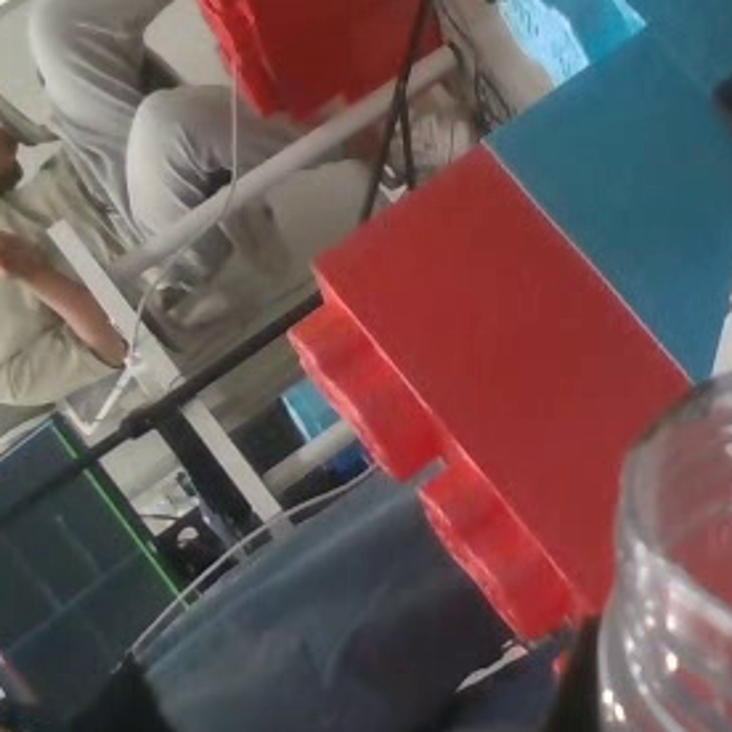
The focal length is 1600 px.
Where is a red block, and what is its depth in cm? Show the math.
Location: (468, 340)
Edge pixels: (407, 476), (623, 303)
Apparent size = √((623 − 407)² + (476 − 303)²) = 277 px
Actual size ≈ 18.4 cm
Distance = focal length × actual size / apparent size = 1600 × 18.4 / 277 = 106.3 cm
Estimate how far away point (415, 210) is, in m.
1.072
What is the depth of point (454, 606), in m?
1.169
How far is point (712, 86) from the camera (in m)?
1.098
